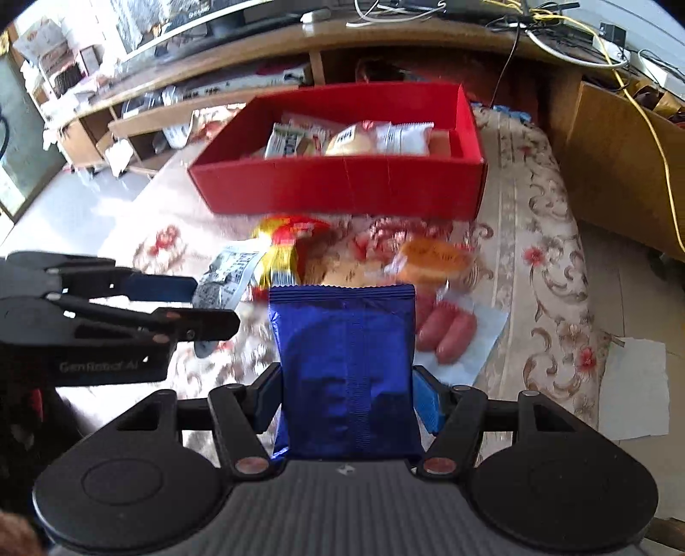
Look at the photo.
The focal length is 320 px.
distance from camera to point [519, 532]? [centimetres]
It's roughly 3.4 centimetres from the lens.
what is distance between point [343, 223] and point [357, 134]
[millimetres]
Best guess: 90 millimetres.
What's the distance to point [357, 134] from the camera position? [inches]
11.1 inches.
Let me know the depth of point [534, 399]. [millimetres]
78 millimetres, roughly.
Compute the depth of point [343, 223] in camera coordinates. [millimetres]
That's 293 millimetres.
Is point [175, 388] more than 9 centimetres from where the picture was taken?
Yes.
